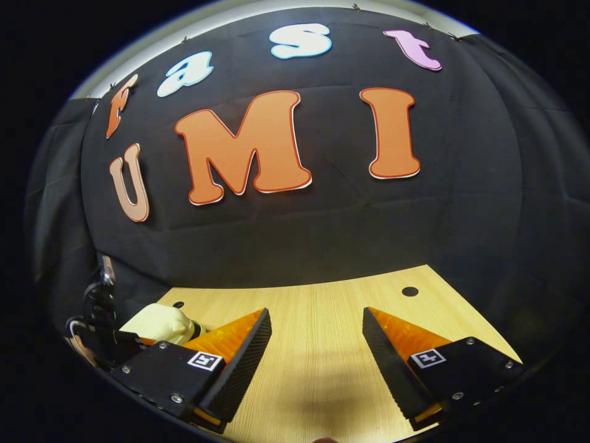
the surface at (426, 176) depth estimate = 461 millimeters.
the surface at (195, 355) vs the surface at (163, 141) farther = The surface at (163, 141).
spatial distance the surface at (301, 106) to the surface at (477, 186) = 641 millimeters.
measured depth of the surface at (477, 186) = 446 millimeters.
sensor-to-surface at (410, 129) distance = 410 millimeters.
direct distance the surface at (426, 176)–the surface at (163, 141) = 800 millimeters.
